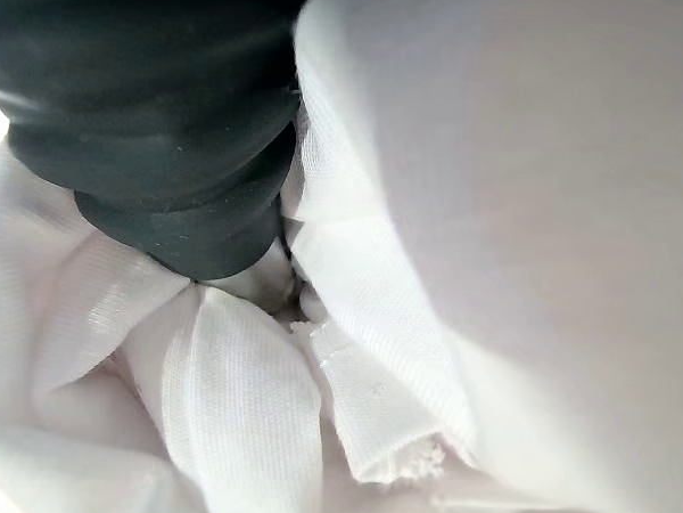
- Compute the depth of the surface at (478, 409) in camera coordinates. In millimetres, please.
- Roughly 66 millimetres
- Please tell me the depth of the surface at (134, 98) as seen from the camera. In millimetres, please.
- Roughly 48 millimetres
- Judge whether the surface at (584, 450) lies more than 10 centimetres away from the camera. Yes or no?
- No
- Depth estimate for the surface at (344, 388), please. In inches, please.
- Roughly 2.9 inches
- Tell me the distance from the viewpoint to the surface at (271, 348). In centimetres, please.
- Roughly 7.5 centimetres
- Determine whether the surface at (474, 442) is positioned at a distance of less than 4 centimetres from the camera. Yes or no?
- No
